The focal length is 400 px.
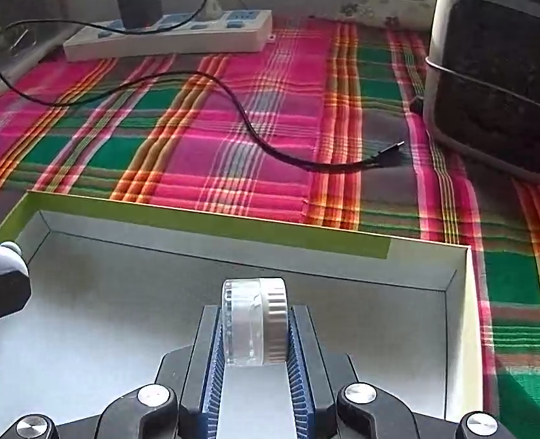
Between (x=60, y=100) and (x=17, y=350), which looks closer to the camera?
(x=17, y=350)

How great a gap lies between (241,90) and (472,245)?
0.736 ft

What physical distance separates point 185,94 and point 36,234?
0.18 meters

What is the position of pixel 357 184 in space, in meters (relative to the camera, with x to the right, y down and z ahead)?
(0.054, -0.022, 0.242)

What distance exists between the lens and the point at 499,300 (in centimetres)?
18.2

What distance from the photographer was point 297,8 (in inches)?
19.17

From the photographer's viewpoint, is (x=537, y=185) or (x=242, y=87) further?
(x=242, y=87)

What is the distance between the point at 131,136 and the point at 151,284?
0.14m

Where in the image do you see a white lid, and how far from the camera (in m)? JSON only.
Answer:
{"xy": [254, 322], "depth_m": 0.104}

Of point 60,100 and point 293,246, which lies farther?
point 60,100

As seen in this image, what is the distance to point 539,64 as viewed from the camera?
7.17 inches

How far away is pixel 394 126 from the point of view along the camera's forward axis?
0.29 metres

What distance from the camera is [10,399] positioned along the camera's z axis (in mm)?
151

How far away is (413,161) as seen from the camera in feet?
0.85

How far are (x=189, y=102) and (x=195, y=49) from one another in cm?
11.3

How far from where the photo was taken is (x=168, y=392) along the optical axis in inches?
2.98

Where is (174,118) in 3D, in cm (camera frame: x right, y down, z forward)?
(-7.5, -8.0, 30.4)

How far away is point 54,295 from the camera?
0.19 m
